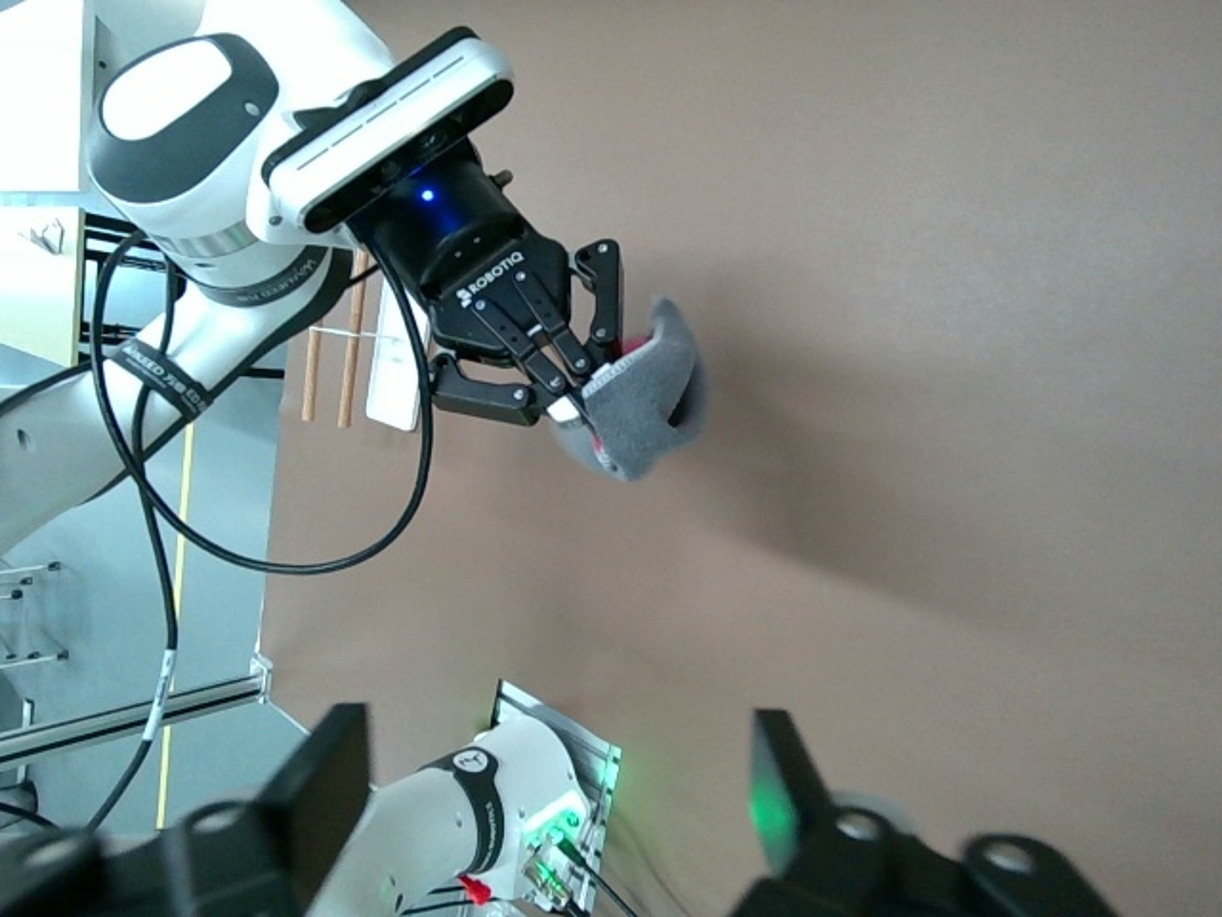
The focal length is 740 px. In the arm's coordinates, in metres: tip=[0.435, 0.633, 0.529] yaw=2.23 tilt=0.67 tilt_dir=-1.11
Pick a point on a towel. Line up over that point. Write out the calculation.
Towel: pixel (640, 405)
Going straight down, the gripper lands at: (1009, 533)
Gap right in the image: about -0.121 m
Gap up in the image: about 0.091 m
Image right, in the arm's axes = (cos(yaw), sin(yaw)) = (cos(2.23), sin(2.23)) = (-0.612, 0.790)
Image up, in the arm's axes = (-sin(yaw), cos(yaw)) = (-0.790, -0.612)
Move = gap right * image right + gap up * image up = -0.121 * (-0.612, 0.790) + 0.091 * (-0.790, -0.612) = (0.002, -0.151) m
Target = tip + move = (0.435, 0.633) + (0.002, -0.151) = (0.437, 0.482) m
Length of the move = sqrt(0.002^2 + (-0.151)^2) = 0.151 m
Lined up before the move (within 0.02 m)? 0.151 >= 0.02, so no
